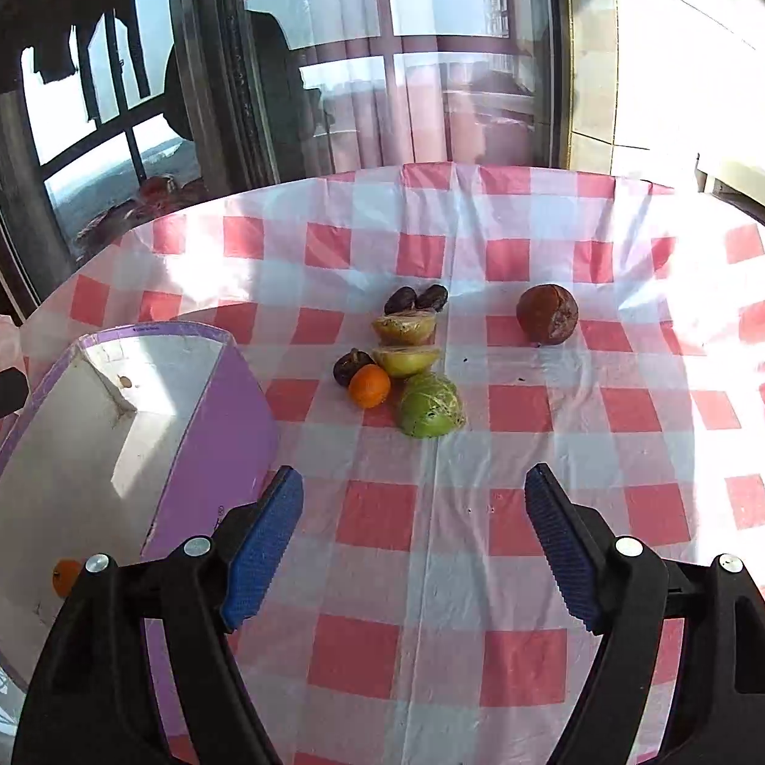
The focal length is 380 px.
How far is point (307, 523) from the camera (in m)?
0.267
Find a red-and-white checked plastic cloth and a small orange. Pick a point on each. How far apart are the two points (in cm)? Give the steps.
Red-and-white checked plastic cloth: at (720, 402), depth ≈ 30.8 cm
Small orange: at (371, 382), depth ≈ 32.6 cm
Difference in the image plane ≈ 36.9 cm
Depth difference = 32.6 - 30.8 = 1.8 cm
Straight-line distance = √(difference in the image plane² + depth difference²) = √(36.9² + 1.8²) = 36.9 cm
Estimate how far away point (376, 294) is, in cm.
45.3
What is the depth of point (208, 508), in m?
0.203
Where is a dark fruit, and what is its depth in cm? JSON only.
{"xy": [547, 313], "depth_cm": 35.3}
